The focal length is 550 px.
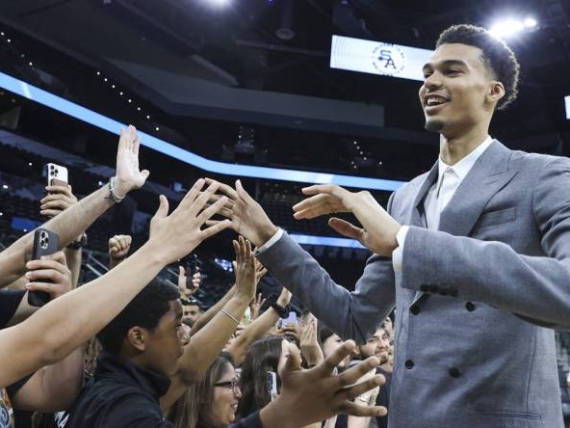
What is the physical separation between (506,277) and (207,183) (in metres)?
1.10

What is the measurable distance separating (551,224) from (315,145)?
21.2m

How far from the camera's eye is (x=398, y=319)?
1.56m

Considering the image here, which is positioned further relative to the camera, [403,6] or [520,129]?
[520,129]

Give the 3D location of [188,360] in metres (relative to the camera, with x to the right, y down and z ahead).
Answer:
(-0.48, 0.72, 2.76)

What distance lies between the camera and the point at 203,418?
3.13 m

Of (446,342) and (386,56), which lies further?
(386,56)

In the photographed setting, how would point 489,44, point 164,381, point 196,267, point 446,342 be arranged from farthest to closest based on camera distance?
point 196,267
point 164,381
point 489,44
point 446,342

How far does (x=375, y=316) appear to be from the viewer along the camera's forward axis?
5.29ft

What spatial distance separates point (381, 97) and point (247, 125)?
5.39 m

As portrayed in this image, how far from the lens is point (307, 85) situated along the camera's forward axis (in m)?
21.4

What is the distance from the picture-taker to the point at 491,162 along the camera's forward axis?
4.96ft

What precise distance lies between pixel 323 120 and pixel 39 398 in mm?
19096

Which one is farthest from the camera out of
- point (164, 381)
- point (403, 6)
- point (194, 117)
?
point (194, 117)

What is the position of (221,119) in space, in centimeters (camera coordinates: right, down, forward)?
(-223, -336, 1976)

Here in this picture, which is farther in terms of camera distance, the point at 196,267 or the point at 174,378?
the point at 196,267

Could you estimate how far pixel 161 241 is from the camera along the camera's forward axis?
1706mm

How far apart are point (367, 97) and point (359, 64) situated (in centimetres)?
474

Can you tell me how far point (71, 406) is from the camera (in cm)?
216

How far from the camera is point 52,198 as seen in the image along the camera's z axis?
3.07 meters

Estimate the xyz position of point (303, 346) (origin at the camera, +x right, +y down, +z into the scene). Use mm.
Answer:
(101, 705, 2948)

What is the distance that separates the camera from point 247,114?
65.2 feet

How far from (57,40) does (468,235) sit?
17.7 metres
